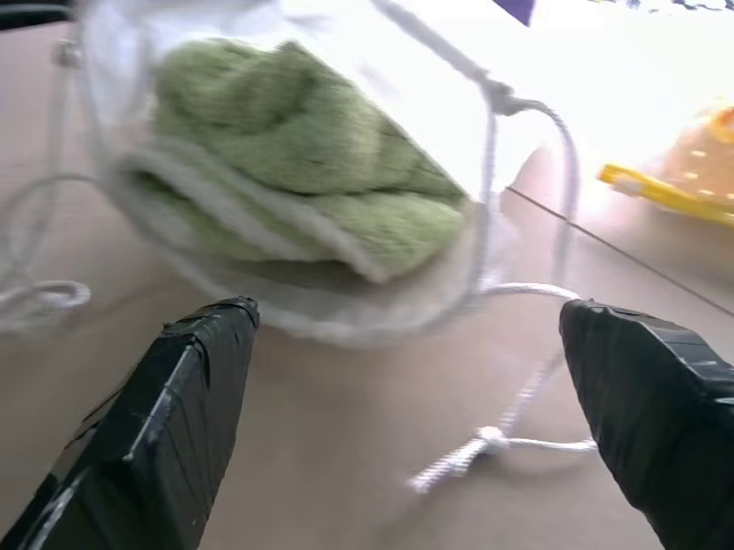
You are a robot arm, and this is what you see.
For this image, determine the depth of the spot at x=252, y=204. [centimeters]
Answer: The depth of the spot at x=252, y=204 is 16.3 cm.
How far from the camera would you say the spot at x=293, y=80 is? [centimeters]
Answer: From the viewpoint of this photo, the spot at x=293, y=80 is 14.7 cm away.
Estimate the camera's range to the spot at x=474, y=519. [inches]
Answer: Measured from the camera, the spot at x=474, y=519 is 5.2 in away.
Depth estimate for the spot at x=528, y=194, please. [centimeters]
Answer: The distance between the lens and the spot at x=528, y=194 is 26.5 cm.
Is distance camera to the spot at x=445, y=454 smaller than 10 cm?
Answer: No
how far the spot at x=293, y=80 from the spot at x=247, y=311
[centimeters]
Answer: The actual distance between the spot at x=293, y=80 and the spot at x=247, y=311 is close to 8.8 cm.
